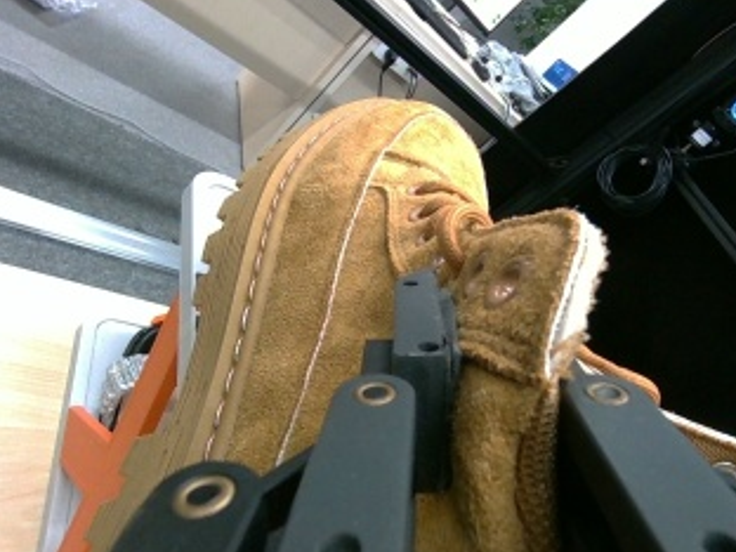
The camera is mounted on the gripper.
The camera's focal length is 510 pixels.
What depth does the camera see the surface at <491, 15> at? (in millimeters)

roughly 1662 mm

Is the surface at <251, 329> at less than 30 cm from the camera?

yes

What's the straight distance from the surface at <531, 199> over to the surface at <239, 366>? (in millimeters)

roughly 1221 mm

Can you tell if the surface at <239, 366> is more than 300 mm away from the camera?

no

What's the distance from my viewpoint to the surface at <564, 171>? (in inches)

roughly 46.6 in

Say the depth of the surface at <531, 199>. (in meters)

roughly 1.256 m

